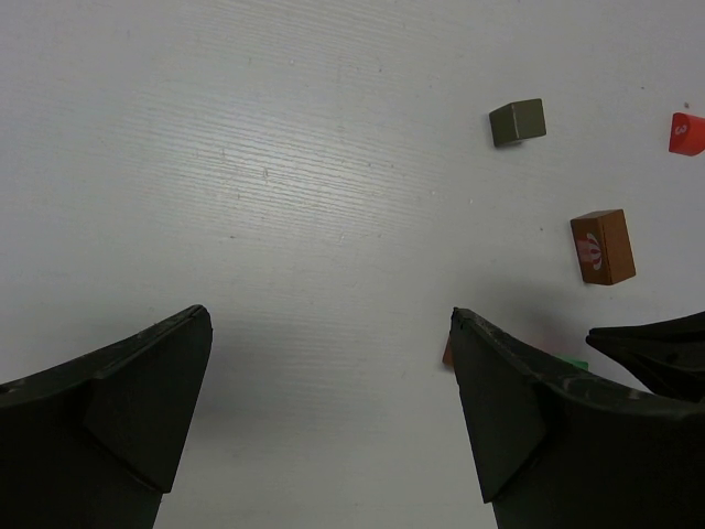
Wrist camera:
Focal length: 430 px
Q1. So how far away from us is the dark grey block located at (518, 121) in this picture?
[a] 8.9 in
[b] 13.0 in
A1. b

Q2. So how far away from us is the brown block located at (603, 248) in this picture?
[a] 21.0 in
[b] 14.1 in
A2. b

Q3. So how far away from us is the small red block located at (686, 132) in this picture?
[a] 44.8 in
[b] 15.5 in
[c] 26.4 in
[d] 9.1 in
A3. b

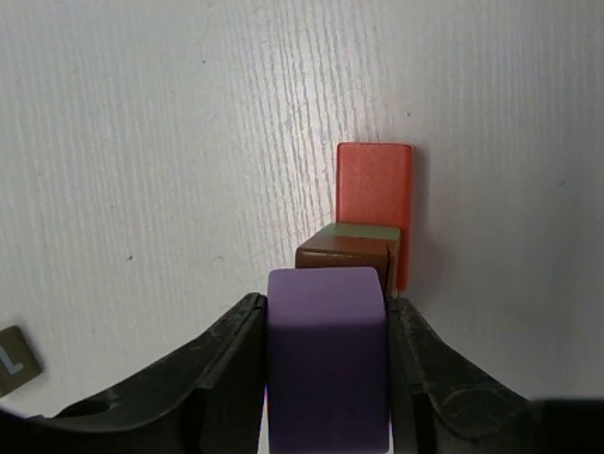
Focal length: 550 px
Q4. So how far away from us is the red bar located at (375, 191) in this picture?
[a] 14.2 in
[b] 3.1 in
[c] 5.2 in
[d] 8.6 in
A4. d

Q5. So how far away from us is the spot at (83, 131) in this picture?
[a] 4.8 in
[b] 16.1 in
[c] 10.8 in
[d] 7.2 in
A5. c

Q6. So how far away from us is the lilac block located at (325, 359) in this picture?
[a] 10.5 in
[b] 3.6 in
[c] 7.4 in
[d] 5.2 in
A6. d

